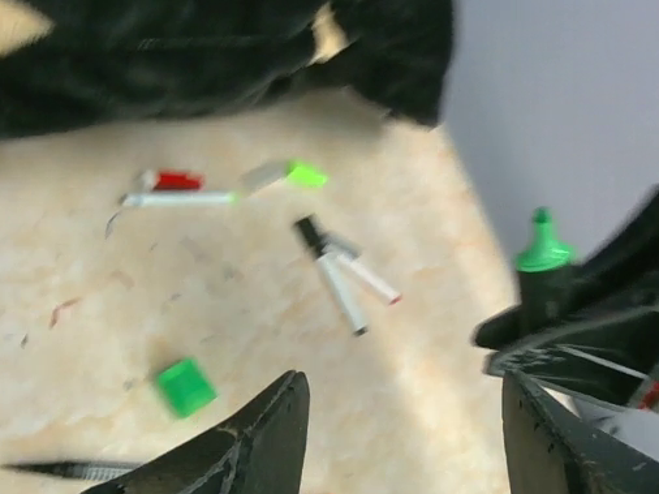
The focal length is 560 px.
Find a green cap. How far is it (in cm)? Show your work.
Position in the image: (547, 254)
Endpoints: (532, 239), (573, 256)
Size in the image = √((573 - 532)² + (256 - 239)²) = 44 px
Physical size ≈ 2.0 cm
Depth = focal length · physical size / size in the image = 560 · 2.0 / 44 = 25.5 cm
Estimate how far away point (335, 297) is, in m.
0.462
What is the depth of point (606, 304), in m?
0.263
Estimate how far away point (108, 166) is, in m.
0.359
